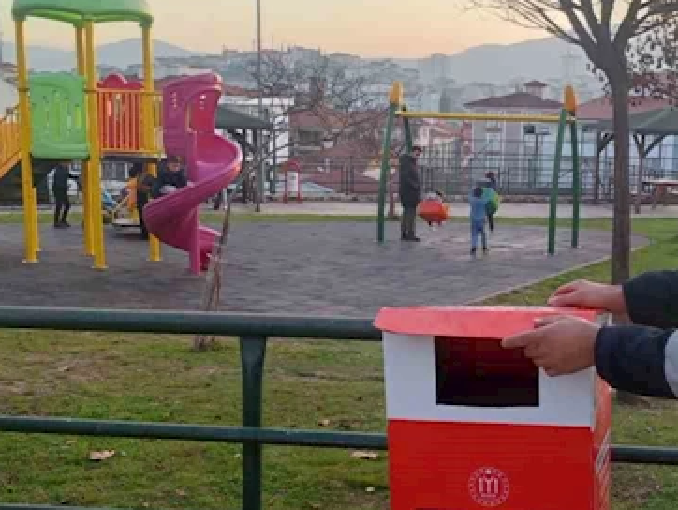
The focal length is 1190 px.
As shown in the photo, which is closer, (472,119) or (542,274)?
(542,274)

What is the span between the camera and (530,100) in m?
73.3

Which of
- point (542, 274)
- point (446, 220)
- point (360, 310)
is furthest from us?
point (446, 220)

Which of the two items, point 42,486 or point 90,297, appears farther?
point 90,297

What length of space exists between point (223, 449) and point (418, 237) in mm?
16691

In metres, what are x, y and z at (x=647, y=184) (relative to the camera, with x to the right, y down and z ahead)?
(10.40, -2.39, 39.85)

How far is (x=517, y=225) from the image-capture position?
26.8m

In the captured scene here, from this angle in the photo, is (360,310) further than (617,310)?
Yes

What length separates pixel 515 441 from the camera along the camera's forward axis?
2489 mm

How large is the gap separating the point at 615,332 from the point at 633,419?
210 inches

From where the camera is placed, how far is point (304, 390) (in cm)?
812

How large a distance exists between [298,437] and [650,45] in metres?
7.58

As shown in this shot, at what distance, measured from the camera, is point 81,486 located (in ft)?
19.0

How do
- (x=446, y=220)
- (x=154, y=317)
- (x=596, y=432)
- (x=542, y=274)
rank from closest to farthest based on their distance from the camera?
(x=596, y=432) < (x=154, y=317) < (x=542, y=274) < (x=446, y=220)

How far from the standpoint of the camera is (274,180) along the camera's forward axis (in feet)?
142

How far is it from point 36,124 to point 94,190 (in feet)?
4.28

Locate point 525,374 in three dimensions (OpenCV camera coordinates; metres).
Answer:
(0.44, 0.28, 2.80)

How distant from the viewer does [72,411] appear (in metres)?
7.36

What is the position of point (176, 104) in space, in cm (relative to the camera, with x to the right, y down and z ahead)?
(-273, -255, 2096)

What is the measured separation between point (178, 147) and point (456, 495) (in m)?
18.1

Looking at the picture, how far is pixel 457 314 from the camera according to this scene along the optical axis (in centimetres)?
251

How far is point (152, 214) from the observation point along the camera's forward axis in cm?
1670

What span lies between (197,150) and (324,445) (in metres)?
15.7
